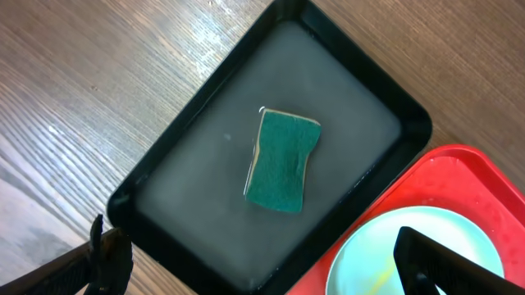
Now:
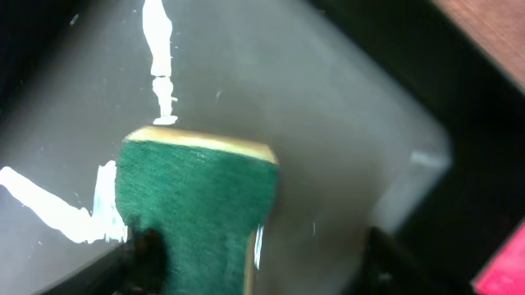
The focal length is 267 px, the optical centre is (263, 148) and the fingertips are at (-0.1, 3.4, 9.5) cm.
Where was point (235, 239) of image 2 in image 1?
[301, 155]
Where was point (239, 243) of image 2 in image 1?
[302, 157]
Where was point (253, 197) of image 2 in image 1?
[311, 136]
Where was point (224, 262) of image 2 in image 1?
[296, 164]
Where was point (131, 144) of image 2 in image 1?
[269, 112]
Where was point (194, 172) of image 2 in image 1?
[290, 125]
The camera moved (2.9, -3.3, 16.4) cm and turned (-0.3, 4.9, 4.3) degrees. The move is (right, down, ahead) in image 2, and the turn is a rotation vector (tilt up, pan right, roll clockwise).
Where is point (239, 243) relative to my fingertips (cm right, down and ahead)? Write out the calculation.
Match in image 1: (302, 157)
Lens distortion: small
Without the rotation = (302, 157) rotated by (0.3, -4.9, -4.3) degrees = (279, 153)
Disparity in y = 153 - 243 = -90 px
Pixels from centre = 153 - 148 = 5 px
Depth = (focal length × move down - pixels from centre × move ahead) / disparity = (267 × (-3.3) - 5 × 16.4) / (-90) = (-881.1 - 82) / (-90) = -963.1 / (-90) = 10.7 cm
Right of the camera = (x - centre x) × depth / focal length = (239 - 263) × 10.7 / 267 = -1.0 cm
Down from the camera = (y - centre y) × depth / focal length = (243 - 148) × 10.7 / 267 = 3.8 cm
From the fingertips = (right, down, depth) - fingertips = (-1.0, 3.8, 10.7) - (-0.1, 3.4, 9.5) = (-0.9, 0.4, 1.2) cm
Between the fingers? maybe
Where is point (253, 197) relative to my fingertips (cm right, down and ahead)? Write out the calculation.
Match in image 1: (311, 136)
Lens distortion: small
Without the rotation = (311, 136) rotated by (0.3, -4.9, -4.3) degrees = (287, 132)
Disparity in y = 132 - 197 = -65 px
Pixels from centre = 132 - 148 = -16 px
Depth = (focal length × move down - pixels from centre × move ahead) / disparity = (267 × (-3.3) - (-16) × 16.4) / (-65) = (-881.1 - (-262.4)) / (-65) = -618.7 / (-65) = 9.5 cm
Right of the camera = (x - centre x) × depth / focal length = (253 - 263) × 9.5 / 267 = -0.4 cm
Down from the camera = (y - centre y) × depth / focal length = (197 - 148) × 9.5 / 267 = 1.7 cm
From the fingertips = (right, down, depth) - fingertips = (-0.4, 1.7, 9.5) - (-0.1, 3.4, 9.5) = (-0.3, -1.7, 0.0) cm
Between the fingers? maybe
